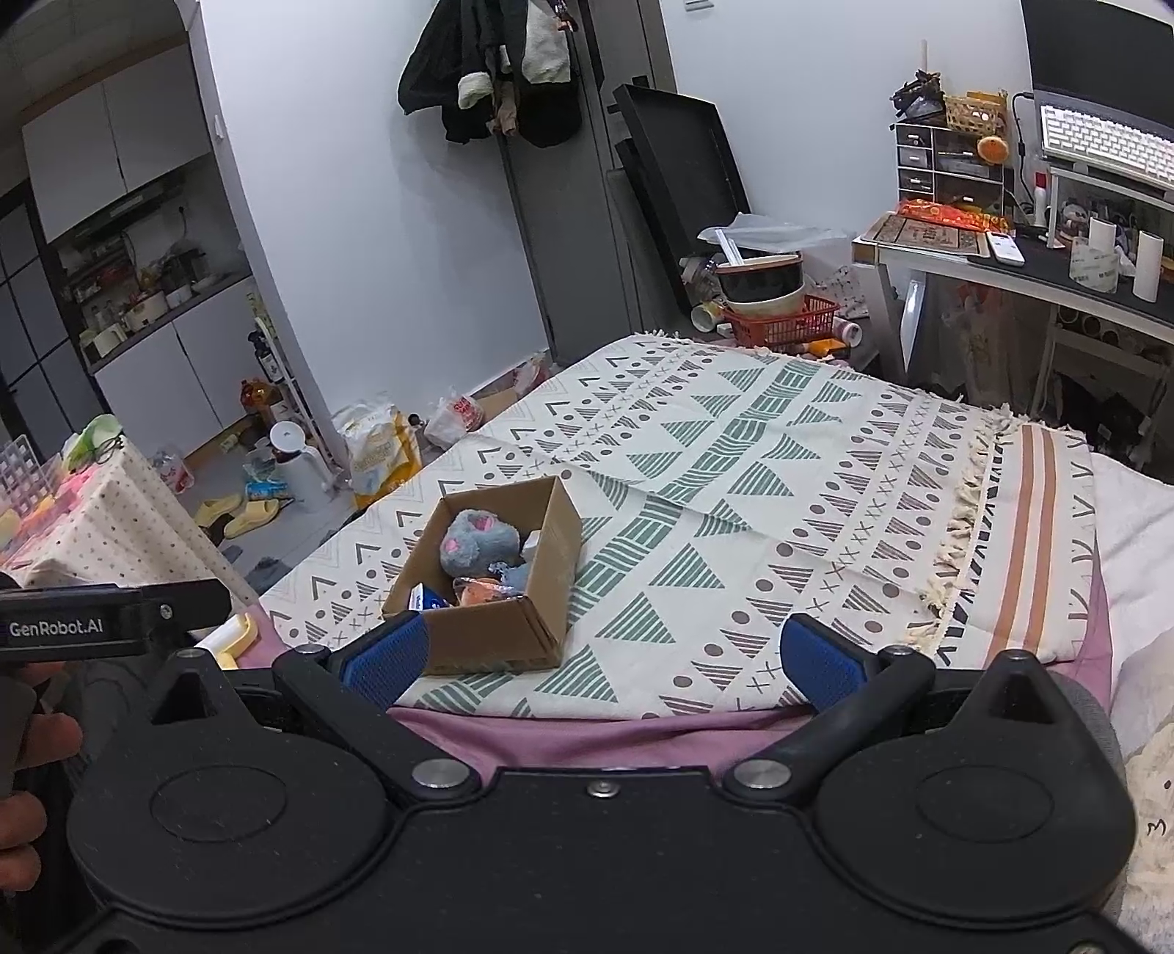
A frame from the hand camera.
Input: Suppose the image is cut in two down the middle and only the left piece is saved. Is the red basket at x=813, y=323 in the saved piece?
Output: no
Input: To retreat from the red basket at x=813, y=323, should a gripper at the image's centre head left or right in the picture?
Output: left
